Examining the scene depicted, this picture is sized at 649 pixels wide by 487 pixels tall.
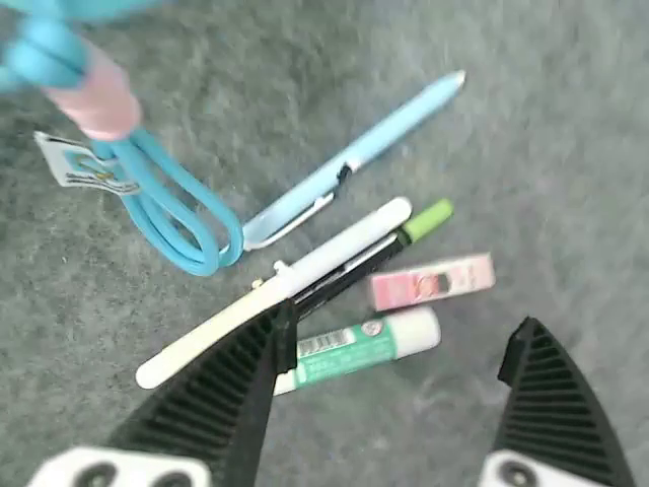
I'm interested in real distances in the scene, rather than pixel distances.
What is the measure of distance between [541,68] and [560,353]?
18.2cm

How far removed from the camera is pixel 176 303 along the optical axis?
20.3 centimetres

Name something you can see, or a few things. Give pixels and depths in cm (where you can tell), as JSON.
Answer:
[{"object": "green-and-white tube", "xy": [356, 348], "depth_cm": 20.3}, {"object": "small white tag", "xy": [85, 172]}, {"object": "pink packet", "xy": [433, 282], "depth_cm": 21.3}]

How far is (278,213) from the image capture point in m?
0.204

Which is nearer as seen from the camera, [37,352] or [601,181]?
[37,352]

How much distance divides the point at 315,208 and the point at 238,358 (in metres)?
0.115

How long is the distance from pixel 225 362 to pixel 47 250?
0.134m

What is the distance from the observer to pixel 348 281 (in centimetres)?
21.0

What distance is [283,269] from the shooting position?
0.669ft

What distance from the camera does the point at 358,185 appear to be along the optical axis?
0.715ft

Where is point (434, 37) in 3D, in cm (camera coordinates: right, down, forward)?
(4.9, -10.1, 22.4)

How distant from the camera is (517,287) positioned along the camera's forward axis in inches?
9.28

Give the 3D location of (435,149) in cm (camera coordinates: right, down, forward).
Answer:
(5.0, -4.6, 22.5)

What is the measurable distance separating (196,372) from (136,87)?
0.148 meters

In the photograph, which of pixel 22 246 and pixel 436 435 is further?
pixel 436 435

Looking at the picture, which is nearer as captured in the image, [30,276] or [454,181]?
[30,276]

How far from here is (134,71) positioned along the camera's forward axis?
0.643 ft

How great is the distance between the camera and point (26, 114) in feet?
0.618
